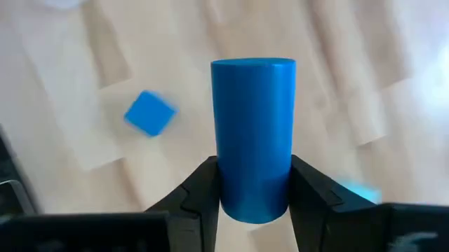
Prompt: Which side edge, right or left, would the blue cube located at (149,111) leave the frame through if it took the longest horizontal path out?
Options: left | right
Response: right

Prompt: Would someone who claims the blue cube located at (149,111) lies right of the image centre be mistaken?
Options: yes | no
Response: yes

